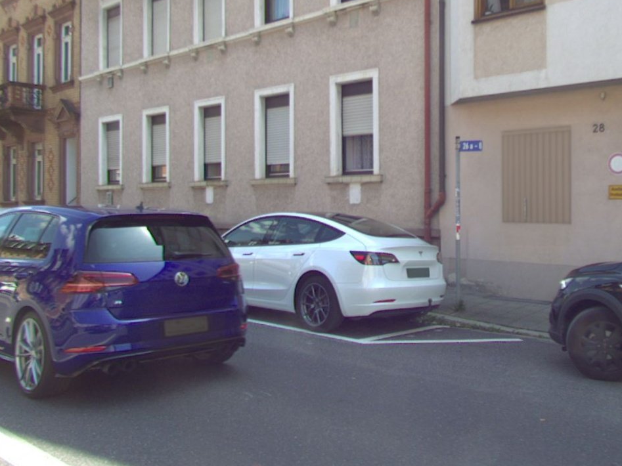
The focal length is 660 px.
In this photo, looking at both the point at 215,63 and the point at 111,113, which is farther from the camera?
the point at 111,113

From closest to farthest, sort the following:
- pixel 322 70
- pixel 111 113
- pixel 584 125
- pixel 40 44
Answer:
pixel 584 125 → pixel 322 70 → pixel 111 113 → pixel 40 44

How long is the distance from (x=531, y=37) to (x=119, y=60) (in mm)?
13077

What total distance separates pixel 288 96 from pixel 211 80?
2.59 meters

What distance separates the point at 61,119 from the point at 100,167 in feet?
9.46

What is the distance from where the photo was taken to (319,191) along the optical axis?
526 inches

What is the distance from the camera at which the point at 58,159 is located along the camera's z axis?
21955 mm

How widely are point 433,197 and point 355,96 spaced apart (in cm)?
281

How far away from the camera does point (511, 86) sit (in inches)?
379

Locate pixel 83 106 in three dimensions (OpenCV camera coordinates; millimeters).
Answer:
(-6950, -3803, 20574)

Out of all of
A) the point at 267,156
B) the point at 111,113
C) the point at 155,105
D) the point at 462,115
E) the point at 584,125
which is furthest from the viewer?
the point at 111,113

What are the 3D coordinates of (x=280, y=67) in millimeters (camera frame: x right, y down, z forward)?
(-651, -3506, 14110)

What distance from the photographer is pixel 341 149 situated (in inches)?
514

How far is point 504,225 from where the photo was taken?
10.3m

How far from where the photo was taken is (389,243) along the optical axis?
25.0ft

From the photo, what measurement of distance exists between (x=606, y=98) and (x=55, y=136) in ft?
59.2

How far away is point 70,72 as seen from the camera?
69.4 ft

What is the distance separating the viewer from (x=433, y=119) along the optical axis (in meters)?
11.3

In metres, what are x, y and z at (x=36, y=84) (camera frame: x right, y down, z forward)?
(-9.62, -5.14, 23.68)

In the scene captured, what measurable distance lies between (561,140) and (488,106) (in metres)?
1.36

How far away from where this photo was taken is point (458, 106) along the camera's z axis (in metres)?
10.9

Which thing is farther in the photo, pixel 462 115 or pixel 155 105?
pixel 155 105
